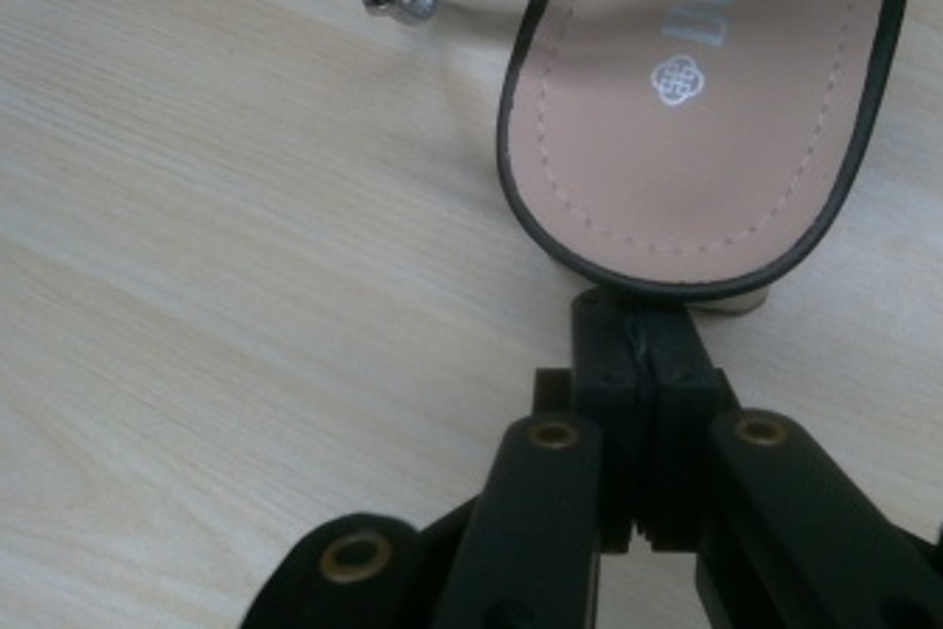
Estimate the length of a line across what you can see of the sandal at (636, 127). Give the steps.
Physical span ≈ 5.3 cm
Opposite edges: (500, 127), (871, 127)
Span in the image = 871 - 500 = 371 px
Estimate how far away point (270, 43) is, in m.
0.149
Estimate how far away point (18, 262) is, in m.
0.152
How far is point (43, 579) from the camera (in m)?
0.144
